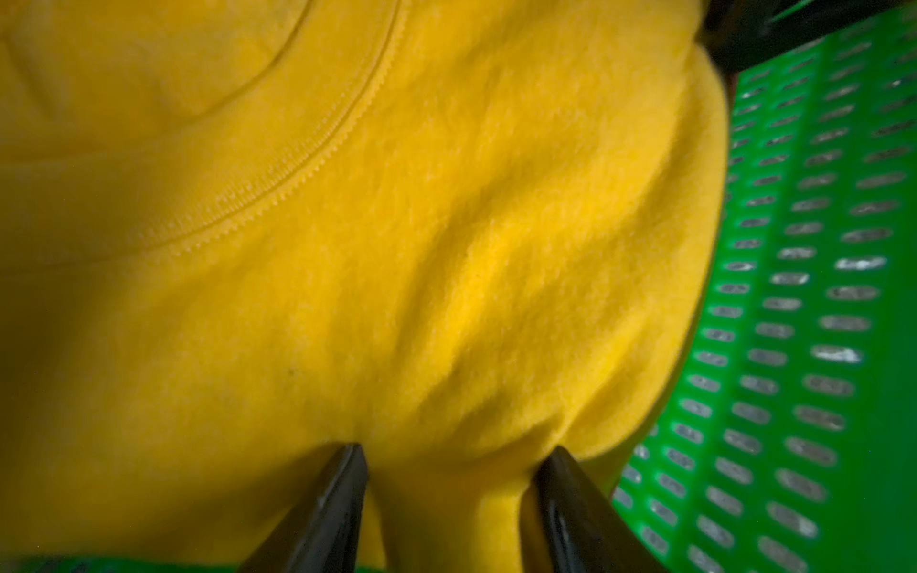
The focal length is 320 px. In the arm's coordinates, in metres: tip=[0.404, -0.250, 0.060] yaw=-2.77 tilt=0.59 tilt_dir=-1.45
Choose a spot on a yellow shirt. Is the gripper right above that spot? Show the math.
Yellow shirt: pixel (346, 248)
Going straight down, the gripper lands at: (453, 461)
Offset right in the image: about -0.031 m
Offset up in the image: about 0.058 m
Image right, in the arm's axes = (cos(yaw), sin(yaw)) = (cos(-2.77), sin(-2.77)) = (-0.932, -0.363)
Image up, in the arm's axes = (-sin(yaw), cos(yaw)) = (0.363, -0.932)
Move = offset right * image right + offset up * image up = -0.031 * (-0.932, -0.363) + 0.058 * (0.363, -0.932) = (0.050, -0.043) m
New position = tip + move = (0.404, -0.250) + (0.050, -0.043) = (0.454, -0.293) m
Distance to move = sqrt(0.050^2 + (-0.043)^2) = 0.066 m
Lined up (within 0.02 m)? 0.066 >= 0.02, so no
